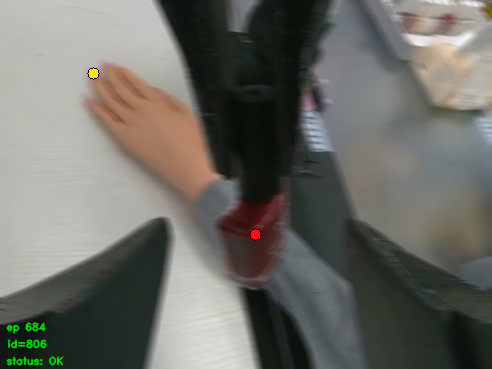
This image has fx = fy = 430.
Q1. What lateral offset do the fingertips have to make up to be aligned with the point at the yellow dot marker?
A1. Left 19.2cm.

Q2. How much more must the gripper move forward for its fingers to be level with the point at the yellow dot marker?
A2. Roughly 32.9cm.

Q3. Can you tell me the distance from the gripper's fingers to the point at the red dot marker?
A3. Roughly 1.2cm.

